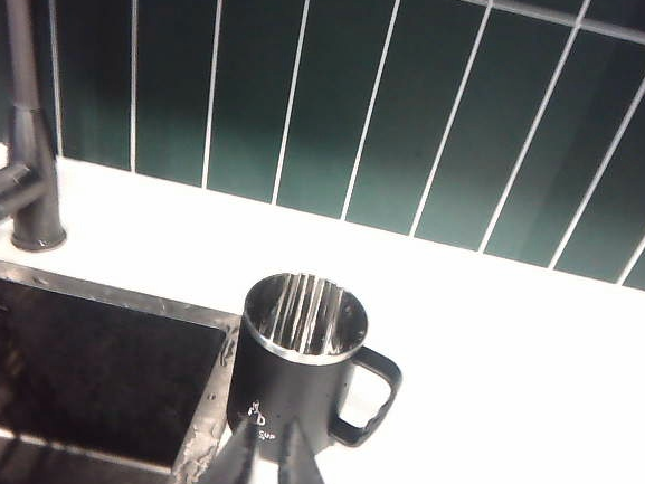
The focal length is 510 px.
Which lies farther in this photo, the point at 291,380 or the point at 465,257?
the point at 465,257

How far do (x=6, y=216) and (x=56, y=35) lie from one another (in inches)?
7.26

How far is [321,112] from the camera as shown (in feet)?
1.63

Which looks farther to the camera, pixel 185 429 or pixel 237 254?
pixel 237 254

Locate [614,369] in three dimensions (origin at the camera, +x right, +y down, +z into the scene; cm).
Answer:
(29.8, 13.0, 52.2)

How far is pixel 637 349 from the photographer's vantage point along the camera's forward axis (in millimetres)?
559

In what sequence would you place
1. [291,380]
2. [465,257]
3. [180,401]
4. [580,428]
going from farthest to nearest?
[465,257] → [180,401] → [580,428] → [291,380]

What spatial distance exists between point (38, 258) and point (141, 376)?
149mm

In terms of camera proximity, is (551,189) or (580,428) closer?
(580,428)

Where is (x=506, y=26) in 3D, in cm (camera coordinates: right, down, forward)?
(16.0, -18.7, 44.2)

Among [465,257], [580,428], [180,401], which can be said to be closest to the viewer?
[580,428]

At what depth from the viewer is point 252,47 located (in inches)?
18.64

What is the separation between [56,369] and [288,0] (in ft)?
1.32

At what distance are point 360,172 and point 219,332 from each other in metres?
0.21

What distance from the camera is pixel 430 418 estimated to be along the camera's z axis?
418 mm

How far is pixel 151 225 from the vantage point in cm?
56.6

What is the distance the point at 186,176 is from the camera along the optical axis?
54.7cm

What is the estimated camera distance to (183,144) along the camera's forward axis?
0.53 meters

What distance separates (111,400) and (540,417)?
398 millimetres

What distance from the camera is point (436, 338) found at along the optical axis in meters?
0.51

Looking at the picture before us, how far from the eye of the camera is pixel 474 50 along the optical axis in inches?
17.91

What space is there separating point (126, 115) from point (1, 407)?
0.32 meters

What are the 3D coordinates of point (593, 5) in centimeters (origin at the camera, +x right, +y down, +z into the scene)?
(22.8, -19.9, 42.7)
